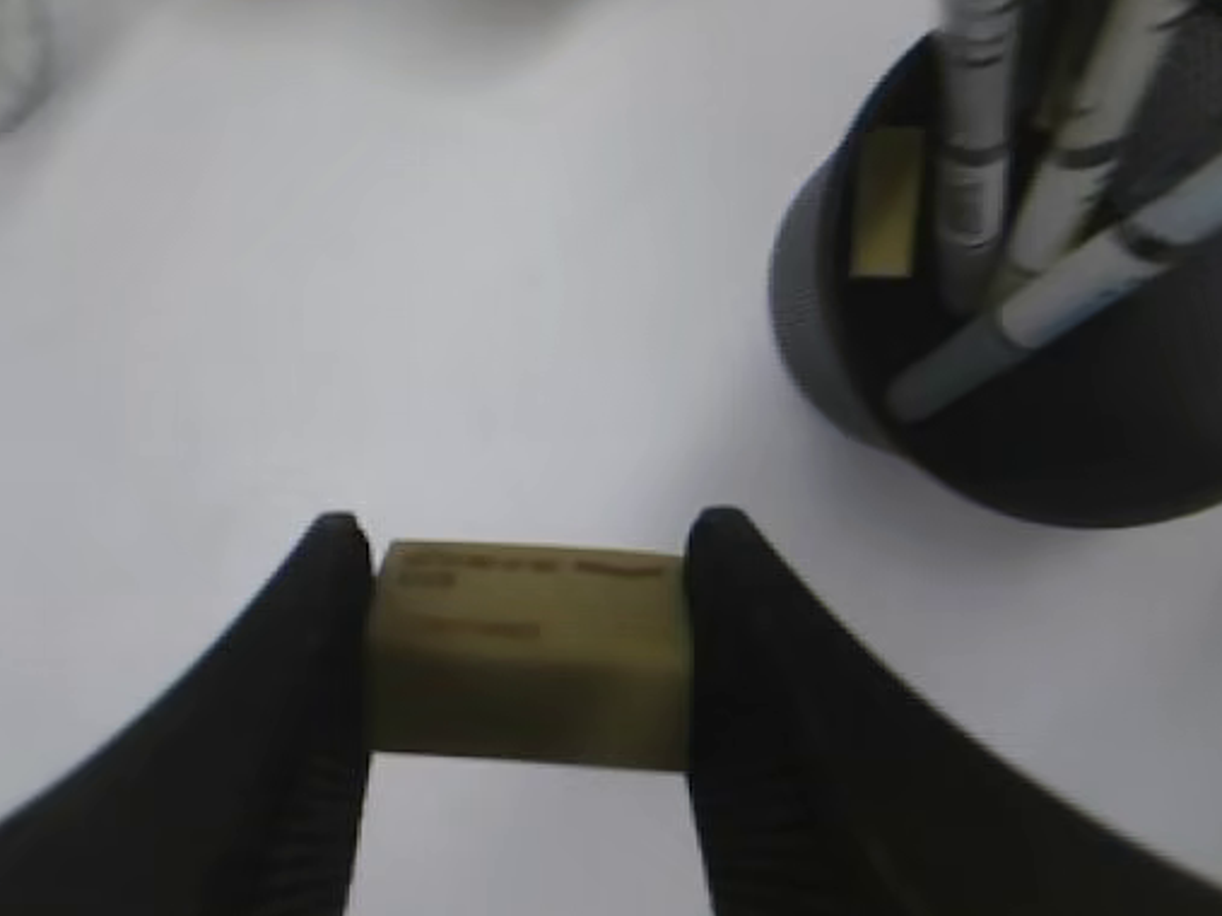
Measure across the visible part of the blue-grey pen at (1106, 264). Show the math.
Actual span ~ 1.2 cm
Opposite edges: (1090, 239), (1127, 296)
Span in the image = sqrt((1127 - 1090)**2 + (296 - 239)**2) = 68 px
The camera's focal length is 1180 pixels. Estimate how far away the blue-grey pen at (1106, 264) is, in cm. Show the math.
Distance from the camera = focal length * actual span / span in the image = 1180 * 1.2 / 68 = 20.8 cm
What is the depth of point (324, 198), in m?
0.285
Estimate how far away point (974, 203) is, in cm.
20.9
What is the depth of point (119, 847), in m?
0.067
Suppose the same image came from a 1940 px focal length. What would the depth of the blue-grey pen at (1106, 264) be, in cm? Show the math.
Distance from the camera = focal length * actual span / span in the image = 1940 * 1.2 / 68 = 34.2 cm
